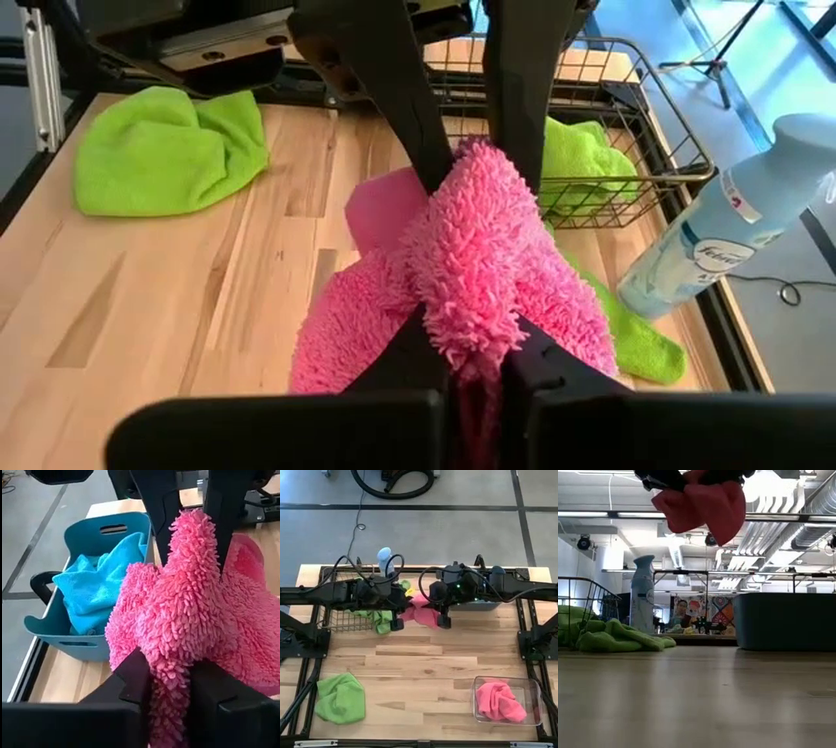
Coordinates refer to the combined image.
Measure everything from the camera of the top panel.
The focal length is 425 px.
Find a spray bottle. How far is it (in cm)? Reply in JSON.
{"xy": [721, 214], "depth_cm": 30.8}
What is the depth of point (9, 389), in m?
0.348
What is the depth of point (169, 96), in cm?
49.6
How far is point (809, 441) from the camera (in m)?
0.035
